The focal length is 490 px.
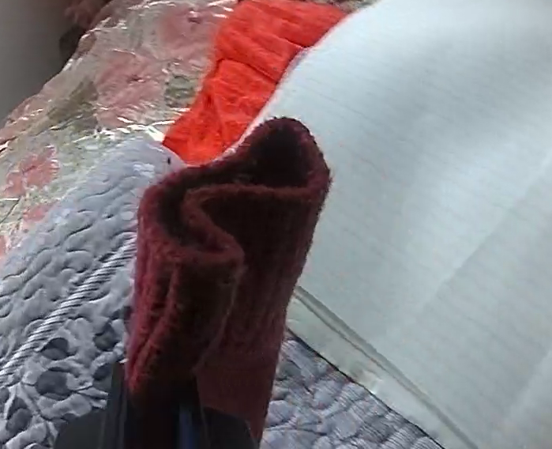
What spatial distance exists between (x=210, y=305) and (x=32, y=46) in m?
1.966

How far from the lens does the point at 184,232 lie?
0.098m

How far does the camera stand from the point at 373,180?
0.951 ft

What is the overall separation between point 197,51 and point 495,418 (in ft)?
2.487

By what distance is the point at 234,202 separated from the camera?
0.107 metres

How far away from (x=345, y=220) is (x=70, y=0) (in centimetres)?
189.7

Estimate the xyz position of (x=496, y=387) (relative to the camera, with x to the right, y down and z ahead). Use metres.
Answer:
(0.113, 0.075, 0.212)

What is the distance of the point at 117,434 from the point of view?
0.282 ft

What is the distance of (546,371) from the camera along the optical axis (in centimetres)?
20.2

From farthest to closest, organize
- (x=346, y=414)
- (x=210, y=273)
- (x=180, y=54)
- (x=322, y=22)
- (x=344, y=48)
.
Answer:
(x=180, y=54) → (x=322, y=22) → (x=344, y=48) → (x=346, y=414) → (x=210, y=273)

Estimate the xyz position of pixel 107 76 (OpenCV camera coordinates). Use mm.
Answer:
(-346, -324, 956)

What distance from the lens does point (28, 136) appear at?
1.040 m

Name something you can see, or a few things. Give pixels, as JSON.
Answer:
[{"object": "white sheet", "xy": [545, 232]}, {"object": "cuff", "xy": [229, 248]}]

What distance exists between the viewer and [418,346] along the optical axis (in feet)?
0.793

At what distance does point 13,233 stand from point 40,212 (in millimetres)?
76

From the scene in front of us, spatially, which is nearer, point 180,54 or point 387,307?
point 387,307

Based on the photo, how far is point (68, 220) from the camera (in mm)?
360

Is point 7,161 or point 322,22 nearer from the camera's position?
point 322,22
